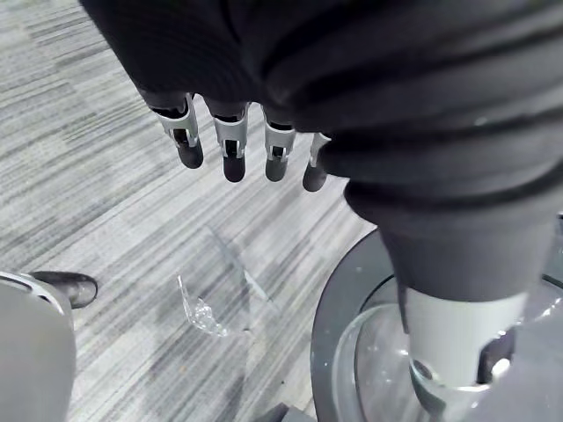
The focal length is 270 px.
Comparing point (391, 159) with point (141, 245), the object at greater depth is point (141, 245).
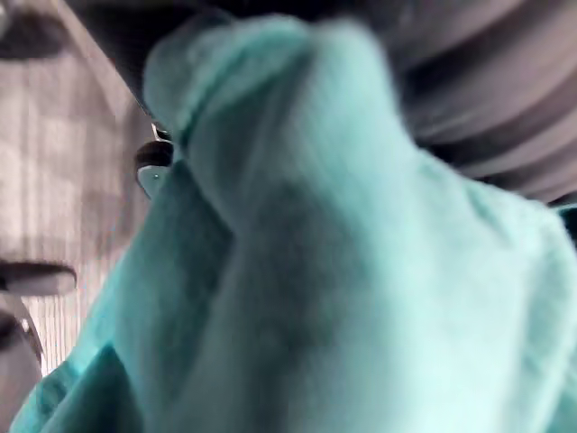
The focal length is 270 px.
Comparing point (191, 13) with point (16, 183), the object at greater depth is point (16, 183).
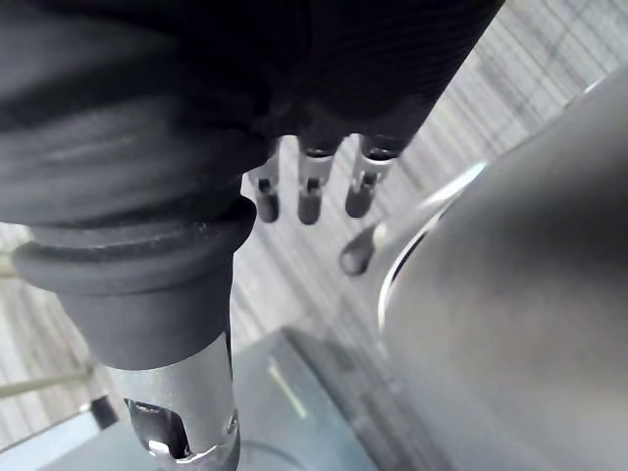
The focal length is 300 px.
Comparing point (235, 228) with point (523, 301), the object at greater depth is point (523, 301).
